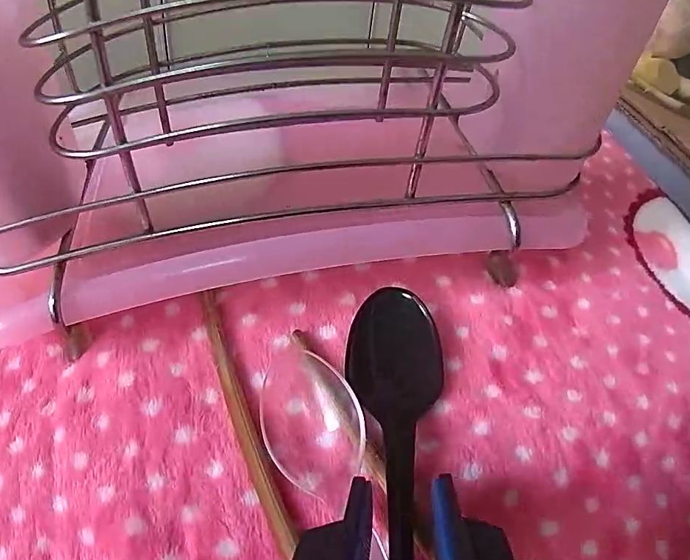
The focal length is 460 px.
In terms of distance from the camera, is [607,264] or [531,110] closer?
[531,110]

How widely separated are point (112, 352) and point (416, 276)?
0.131m

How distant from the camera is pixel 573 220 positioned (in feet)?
0.594

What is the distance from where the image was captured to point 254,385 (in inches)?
6.21

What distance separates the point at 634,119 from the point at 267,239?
33.6 cm

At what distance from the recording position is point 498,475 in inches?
5.37

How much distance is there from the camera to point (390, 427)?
13.9 cm

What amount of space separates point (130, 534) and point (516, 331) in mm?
166

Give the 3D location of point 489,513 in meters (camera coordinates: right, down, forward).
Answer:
(0.046, 0.075, 0.128)

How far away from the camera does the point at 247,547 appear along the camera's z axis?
12.0 cm

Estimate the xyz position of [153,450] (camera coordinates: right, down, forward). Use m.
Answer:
(-0.068, 0.055, 0.140)

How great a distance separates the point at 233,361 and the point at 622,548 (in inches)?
6.30

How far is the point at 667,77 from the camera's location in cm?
31.4

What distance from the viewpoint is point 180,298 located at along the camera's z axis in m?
0.183

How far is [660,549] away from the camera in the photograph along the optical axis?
0.382 feet

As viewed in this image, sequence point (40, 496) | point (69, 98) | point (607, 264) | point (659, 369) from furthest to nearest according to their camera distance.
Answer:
point (607, 264) > point (659, 369) > point (40, 496) > point (69, 98)

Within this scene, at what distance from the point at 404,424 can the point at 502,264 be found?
96 millimetres

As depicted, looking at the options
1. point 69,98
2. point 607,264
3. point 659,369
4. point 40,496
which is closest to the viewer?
point 69,98

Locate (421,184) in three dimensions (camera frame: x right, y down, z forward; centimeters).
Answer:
(2.8, -3.8, 17.3)

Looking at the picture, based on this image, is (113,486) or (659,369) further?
(659,369)

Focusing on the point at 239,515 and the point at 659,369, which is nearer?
the point at 239,515

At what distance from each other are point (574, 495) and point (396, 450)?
6.8 cm

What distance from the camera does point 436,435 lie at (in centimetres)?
14.8
